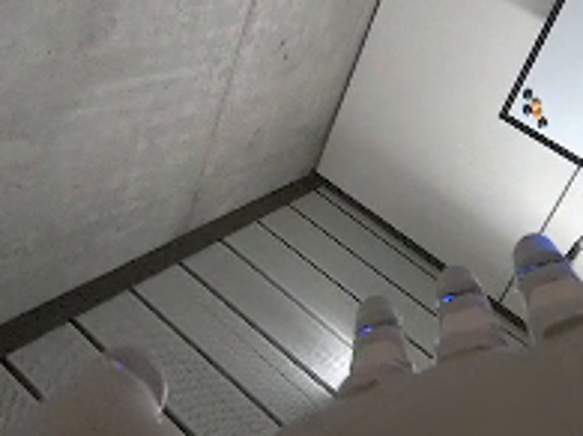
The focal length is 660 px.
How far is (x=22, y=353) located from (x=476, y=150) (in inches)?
62.34

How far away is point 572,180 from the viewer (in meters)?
2.171

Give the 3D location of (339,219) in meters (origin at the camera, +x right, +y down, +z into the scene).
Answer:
(0.189, 0.001, 2.531)

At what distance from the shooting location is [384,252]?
8.104 ft

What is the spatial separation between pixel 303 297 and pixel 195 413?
58.8 cm

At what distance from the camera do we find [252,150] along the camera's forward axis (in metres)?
2.234

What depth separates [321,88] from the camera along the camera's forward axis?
242.0 centimetres

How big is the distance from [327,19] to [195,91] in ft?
2.046

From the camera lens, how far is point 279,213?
2434 mm

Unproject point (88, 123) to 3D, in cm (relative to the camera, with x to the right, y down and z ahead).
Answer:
(-45.1, -19.7, 150.0)

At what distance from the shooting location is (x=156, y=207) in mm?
1932

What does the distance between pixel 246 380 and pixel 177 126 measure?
2.135 feet

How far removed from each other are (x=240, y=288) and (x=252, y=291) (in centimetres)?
3.9

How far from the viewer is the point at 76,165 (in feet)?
5.067

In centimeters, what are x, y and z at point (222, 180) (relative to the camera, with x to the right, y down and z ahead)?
(-21.8, -11.6, 216.7)

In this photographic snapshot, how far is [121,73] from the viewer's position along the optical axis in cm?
150.6

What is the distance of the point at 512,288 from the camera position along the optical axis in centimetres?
238.0
